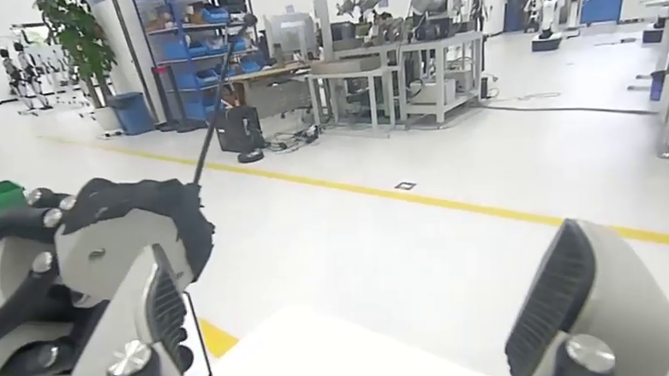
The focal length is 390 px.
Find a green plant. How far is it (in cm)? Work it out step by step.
Position in the image: (63, 8)
Edges: (63, 49), (101, 28)
Size in the image = sqrt((101 - 63)^2 + (49 - 28)^2) = 43 px
Physical size ≈ 50.5 cm
Depth = focal length * physical size / size in the image = 390 * 50.5 / 43 = 458.0 cm
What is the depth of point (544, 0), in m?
5.71
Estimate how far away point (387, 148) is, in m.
3.48
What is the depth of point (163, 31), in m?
4.57
